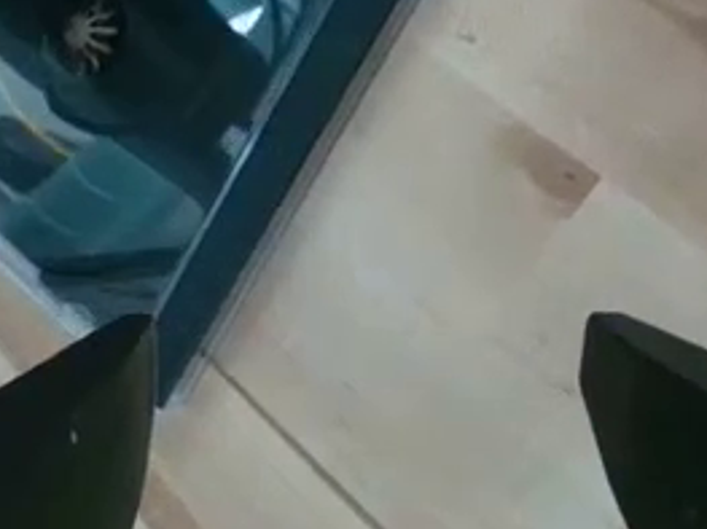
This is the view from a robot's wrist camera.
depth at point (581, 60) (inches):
6.7
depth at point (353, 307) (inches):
7.5
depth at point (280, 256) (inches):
7.8
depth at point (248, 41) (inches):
7.7
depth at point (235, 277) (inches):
7.8
